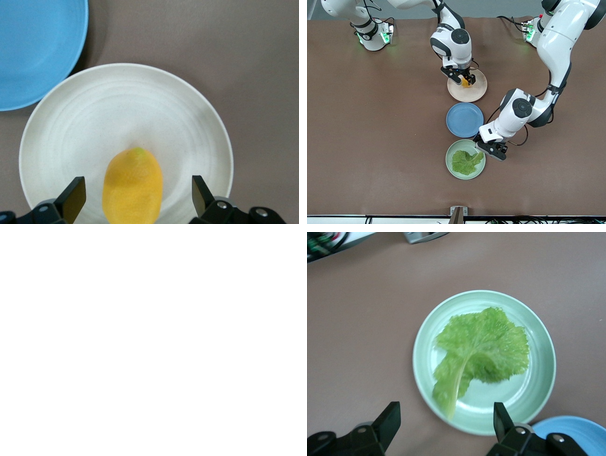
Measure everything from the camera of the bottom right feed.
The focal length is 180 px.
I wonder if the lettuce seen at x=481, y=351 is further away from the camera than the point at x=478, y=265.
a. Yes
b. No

b

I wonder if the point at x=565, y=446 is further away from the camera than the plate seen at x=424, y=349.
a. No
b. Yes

a

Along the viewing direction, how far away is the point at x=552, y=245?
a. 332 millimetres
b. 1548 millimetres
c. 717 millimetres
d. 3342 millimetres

a

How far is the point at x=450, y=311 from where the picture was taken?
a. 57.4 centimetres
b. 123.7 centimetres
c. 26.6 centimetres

c

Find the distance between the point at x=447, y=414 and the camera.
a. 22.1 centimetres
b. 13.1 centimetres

a

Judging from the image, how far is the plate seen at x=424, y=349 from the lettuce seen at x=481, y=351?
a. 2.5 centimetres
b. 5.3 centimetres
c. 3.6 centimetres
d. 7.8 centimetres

d

